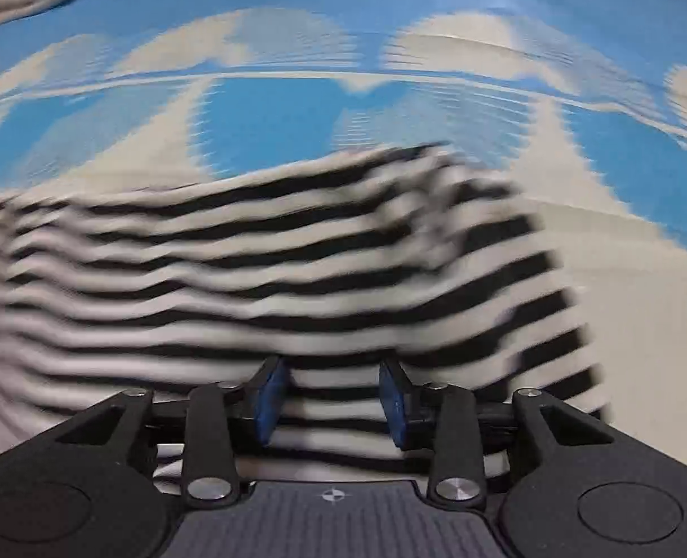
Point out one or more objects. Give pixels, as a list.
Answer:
- garment [255,273]

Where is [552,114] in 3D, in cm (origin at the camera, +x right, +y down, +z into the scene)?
(17.2, -13.3, 29.6)

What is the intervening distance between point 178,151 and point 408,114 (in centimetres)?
18.2

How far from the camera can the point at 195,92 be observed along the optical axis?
34.8 cm

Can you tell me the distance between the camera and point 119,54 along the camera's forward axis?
1.404 feet

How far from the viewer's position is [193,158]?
0.973 feet

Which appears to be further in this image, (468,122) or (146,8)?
(146,8)

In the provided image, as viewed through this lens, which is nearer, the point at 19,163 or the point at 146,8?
the point at 19,163

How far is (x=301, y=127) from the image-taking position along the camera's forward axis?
11.97 inches

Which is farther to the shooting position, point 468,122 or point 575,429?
point 468,122

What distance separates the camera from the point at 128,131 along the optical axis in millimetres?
329

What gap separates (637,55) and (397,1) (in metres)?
0.30

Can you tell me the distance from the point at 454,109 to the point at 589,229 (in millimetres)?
141

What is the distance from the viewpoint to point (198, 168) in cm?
29.0

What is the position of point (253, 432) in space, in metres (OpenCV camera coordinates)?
(-0.020, 0.035, 0.089)

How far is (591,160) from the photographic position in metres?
0.27

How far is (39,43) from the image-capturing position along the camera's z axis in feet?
1.74

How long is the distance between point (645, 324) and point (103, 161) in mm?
416
